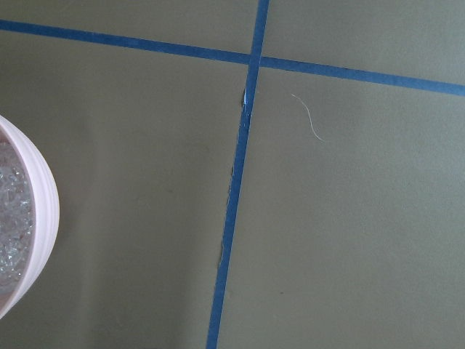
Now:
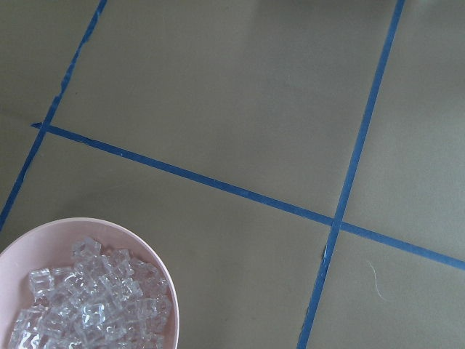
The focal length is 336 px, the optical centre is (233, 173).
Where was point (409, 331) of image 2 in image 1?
[357, 171]
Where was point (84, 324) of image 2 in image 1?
out of view
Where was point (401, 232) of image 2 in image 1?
[335, 56]
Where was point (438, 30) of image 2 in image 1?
out of view
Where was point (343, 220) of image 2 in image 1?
[262, 54]
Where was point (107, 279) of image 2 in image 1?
out of view
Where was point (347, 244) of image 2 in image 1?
[271, 83]
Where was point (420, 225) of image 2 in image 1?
[358, 44]
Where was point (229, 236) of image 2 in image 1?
[124, 100]
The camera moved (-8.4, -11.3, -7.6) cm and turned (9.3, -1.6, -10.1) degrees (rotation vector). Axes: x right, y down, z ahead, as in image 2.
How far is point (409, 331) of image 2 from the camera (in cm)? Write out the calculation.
Match in image 1: (357, 171)
Lens distortion: small
Without the rotation = (357, 171) rotated by (-9.3, 1.6, 10.1) degrees = (364, 249)
Parallax in y = 249 - 331 = -82 px
Pixels from centre = 249 - 173 = 76 px
Depth = (focal length * move down - pixels from centre * move ahead) / parallax = (336 * (-11.3) - 76 * (-7.6)) / (-82) = (-3796.8 - (-577.6)) / (-82) = -3219.2 / (-82) = 39.3 cm
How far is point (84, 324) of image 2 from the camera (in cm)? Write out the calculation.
Match in image 1: out of view, so can't triangulate
Estimated depth ≈ 35.9 cm
